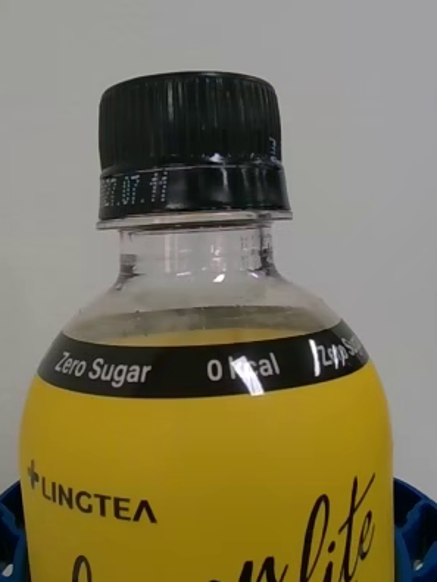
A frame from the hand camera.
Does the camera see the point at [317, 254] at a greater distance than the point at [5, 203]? yes
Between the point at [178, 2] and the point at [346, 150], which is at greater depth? the point at [346, 150]
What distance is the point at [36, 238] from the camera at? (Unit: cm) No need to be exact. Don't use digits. twenty-two centimetres
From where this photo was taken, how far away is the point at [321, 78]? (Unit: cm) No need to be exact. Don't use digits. twenty-eight centimetres
